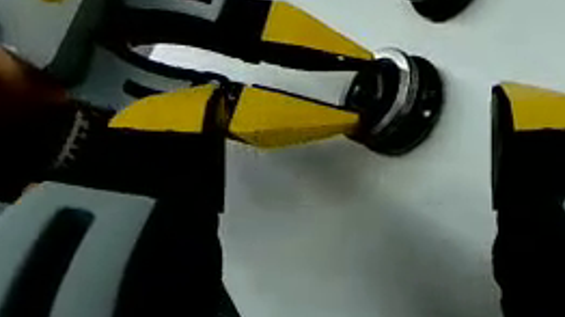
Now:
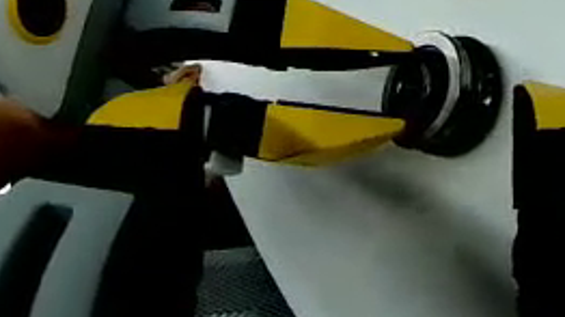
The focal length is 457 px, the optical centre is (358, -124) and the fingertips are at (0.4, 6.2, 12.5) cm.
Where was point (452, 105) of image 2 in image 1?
[396, 111]
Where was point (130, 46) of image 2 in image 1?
[121, 20]
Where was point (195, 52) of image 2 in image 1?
[180, 36]
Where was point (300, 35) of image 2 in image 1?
[280, 33]
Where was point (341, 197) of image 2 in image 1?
[282, 178]
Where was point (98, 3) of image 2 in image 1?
out of view
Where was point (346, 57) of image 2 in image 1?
[315, 57]
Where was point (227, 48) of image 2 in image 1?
[210, 36]
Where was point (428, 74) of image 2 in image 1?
[381, 82]
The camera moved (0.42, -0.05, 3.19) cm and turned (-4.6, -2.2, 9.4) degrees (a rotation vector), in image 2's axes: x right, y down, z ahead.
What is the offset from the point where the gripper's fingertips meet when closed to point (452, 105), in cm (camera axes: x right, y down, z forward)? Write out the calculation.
Match in image 1: (396, 111)
Lens distortion: noticeable, but triangulation still works here
With the camera's turn undone = (396, 111) rotated by (4.6, 2.2, -9.4) degrees = (446, 57)
Parallax in y = 57 - 105 = -48 px
Pixels from centre = 57 - (-124) = 181 px
Depth = (focal length × move down - pixels from centre × move ahead) / parallax = (457 × (-0.05) - 181 × 3.19) / (-48) = (-22.85 - 577.39) / (-48) = -600.24 / (-48) = 12.5 cm
Right of the camera ≈ 2.9 cm
Down from the camera ≈ 7.0 cm
From the fingertips = (right, down, depth) - fingertips = (2.9, 7.0, 12.5) - (0.4, 6.2, 12.5) = (2.5, 0.8, 0.0) cm
Would the fingertips close on that exact spot? maybe
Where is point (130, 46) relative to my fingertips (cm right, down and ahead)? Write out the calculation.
Match in image 1: (121, 20)
Lens distortion: too large to triangulate
Depth ≈ 16.6 cm
Right of the camera ≈ -9.6 cm
Down from the camera ≈ 7.1 cm
From the fingertips = (right, down, depth) - fingertips = (-9.6, 7.1, 16.6) - (0.4, 6.2, 12.5) = (-10.0, 0.9, 4.1) cm
Would the fingertips close on that exact spot? no
